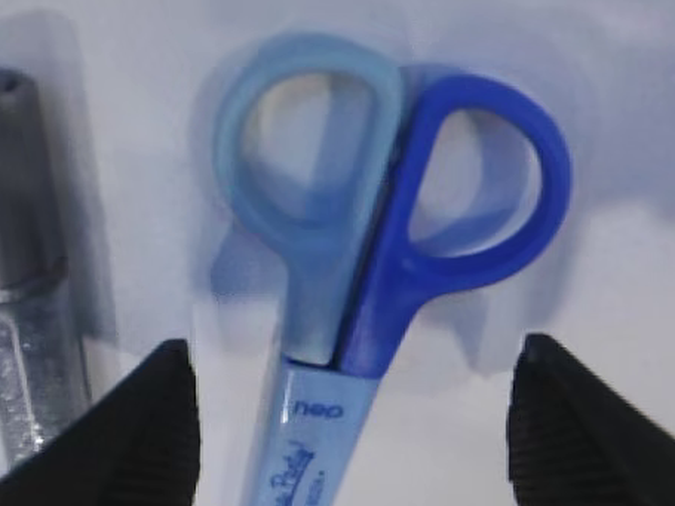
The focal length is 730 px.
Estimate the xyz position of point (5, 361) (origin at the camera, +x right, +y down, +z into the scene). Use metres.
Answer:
(-0.053, 0.017, 0.120)

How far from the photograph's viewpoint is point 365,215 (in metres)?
0.11

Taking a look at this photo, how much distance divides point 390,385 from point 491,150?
50 millimetres

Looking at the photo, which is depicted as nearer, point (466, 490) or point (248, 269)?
point (248, 269)

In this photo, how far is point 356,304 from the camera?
0.12 metres

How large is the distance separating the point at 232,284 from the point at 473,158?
0.05m

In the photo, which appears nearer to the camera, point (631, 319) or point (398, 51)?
point (398, 51)

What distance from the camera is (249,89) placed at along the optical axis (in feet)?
0.34

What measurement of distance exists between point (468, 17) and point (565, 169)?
2.6cm

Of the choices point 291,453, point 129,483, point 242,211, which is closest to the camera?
point 129,483

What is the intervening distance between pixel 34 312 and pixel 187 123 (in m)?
0.04

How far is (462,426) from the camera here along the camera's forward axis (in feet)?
0.47

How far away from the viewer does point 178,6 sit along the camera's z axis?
0.10 metres

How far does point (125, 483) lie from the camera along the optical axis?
88 millimetres

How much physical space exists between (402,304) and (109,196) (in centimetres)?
5.0

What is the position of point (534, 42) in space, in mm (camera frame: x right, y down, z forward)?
(28, -30, 101)

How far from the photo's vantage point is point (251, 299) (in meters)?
0.13

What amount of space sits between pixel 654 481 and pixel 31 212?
0.09 meters

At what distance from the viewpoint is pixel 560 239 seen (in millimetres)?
119

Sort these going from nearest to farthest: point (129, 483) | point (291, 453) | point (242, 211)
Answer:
point (129, 483) < point (242, 211) < point (291, 453)

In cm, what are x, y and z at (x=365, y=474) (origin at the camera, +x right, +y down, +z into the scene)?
(0.6, 4.4, 15.0)

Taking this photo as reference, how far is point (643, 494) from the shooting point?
75 mm

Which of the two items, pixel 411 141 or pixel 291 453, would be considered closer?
pixel 411 141
